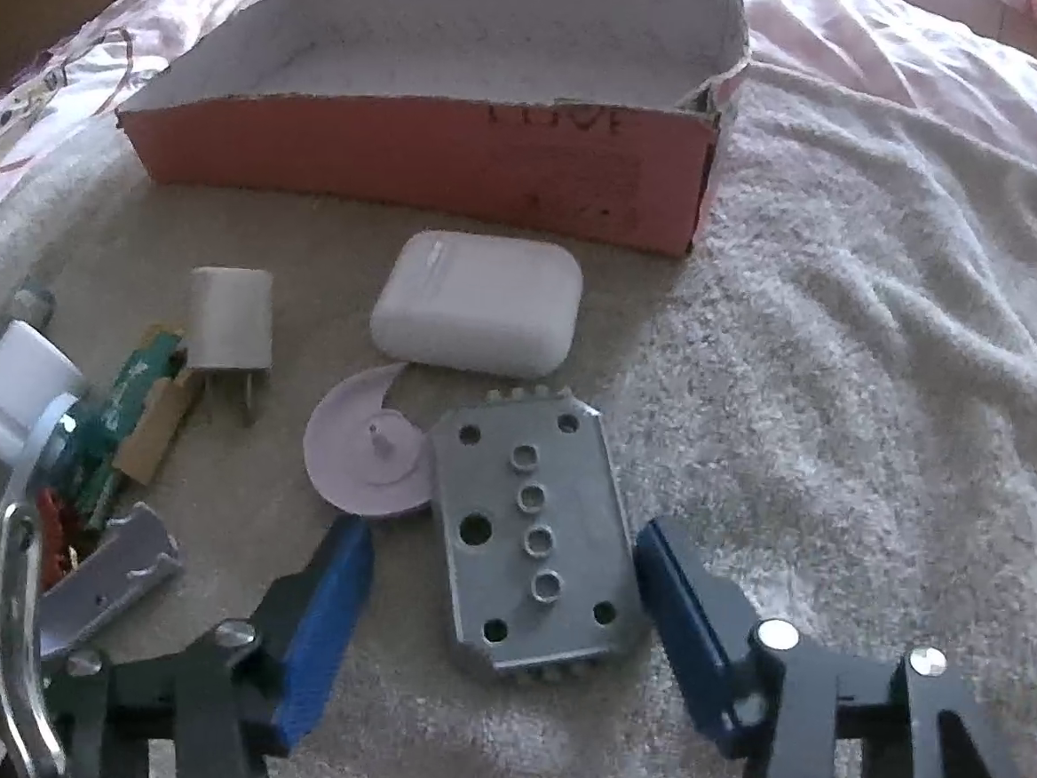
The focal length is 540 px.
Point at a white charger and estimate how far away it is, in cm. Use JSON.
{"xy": [476, 303], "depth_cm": 13.9}
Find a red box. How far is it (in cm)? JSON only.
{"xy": [510, 62], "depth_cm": 25.3}
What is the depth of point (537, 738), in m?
0.098
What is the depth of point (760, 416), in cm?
13.4
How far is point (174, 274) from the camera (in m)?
0.190
